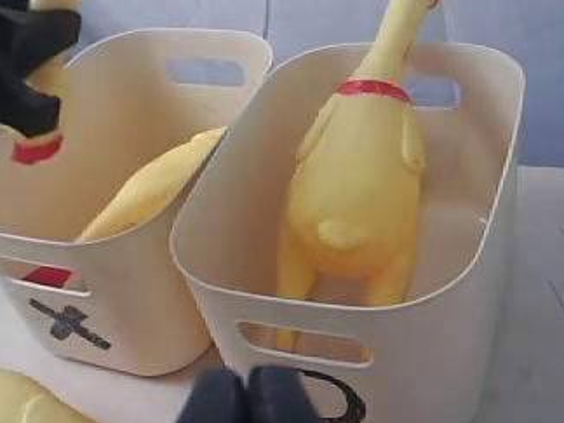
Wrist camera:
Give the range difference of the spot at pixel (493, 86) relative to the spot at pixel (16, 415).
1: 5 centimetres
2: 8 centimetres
2: 8 centimetres
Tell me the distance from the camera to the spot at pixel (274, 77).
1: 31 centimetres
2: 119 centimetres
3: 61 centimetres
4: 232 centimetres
3: 61 centimetres
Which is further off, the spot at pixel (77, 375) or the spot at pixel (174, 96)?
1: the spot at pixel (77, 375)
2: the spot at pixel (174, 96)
2: the spot at pixel (174, 96)
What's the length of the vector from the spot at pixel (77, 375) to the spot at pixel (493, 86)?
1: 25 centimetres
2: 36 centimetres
2: 36 centimetres
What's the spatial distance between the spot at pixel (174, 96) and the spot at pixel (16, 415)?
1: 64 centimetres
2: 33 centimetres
2: 33 centimetres
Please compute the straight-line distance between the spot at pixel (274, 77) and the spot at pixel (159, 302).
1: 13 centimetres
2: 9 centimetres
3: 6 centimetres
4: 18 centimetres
4: 18 centimetres
